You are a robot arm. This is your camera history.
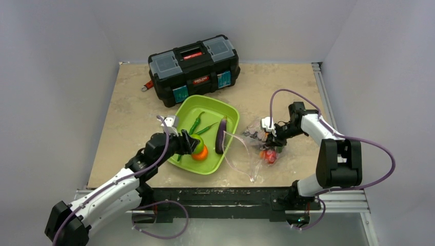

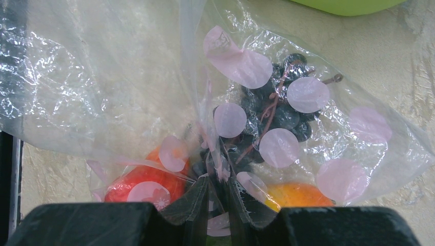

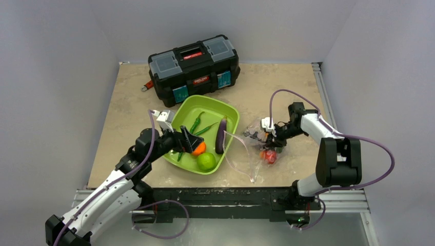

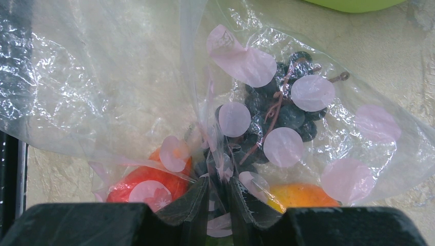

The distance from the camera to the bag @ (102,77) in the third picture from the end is 20.4cm.
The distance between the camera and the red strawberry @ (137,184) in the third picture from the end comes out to 15.0cm.
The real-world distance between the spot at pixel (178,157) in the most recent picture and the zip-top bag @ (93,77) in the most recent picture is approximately 11.6cm.
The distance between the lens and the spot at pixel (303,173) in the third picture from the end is 14.2cm.
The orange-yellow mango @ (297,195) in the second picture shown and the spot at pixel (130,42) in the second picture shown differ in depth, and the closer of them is the orange-yellow mango @ (297,195) in the second picture shown.
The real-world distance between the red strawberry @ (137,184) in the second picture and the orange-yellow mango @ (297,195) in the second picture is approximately 10.3cm.
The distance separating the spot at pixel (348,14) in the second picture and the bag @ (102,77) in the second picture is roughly 22.8cm.
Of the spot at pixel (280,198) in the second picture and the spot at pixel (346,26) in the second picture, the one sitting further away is the spot at pixel (346,26) in the second picture.
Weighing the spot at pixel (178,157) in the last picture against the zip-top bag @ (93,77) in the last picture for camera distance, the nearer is the spot at pixel (178,157) in the last picture.
